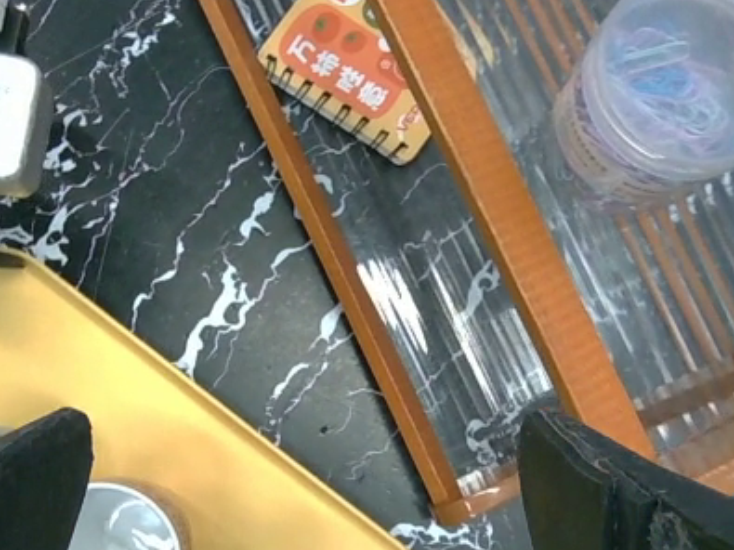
Q1. Depth of pixel (268, 13) from the viewer? Give it in centimetres.
A1. 43.1 centimeters

Q2. Depth of pixel (616, 404) from the viewer? Give it in centimetres.
A2. 24.5 centimeters

Q3. Depth of pixel (560, 43) from the viewer? Give it in centimetres.
A3. 27.2 centimeters

Q4. Depth of pixel (723, 432) from the viewer? Give it in centimetres.
A4. 26.1 centimeters

Q5. Depth of pixel (177, 229) from the viewer? Give it in centimetres.
A5. 40.3 centimeters

Q6. Depth of pixel (62, 298) from the viewer? Give it in centimetres.
A6. 38.7 centimeters

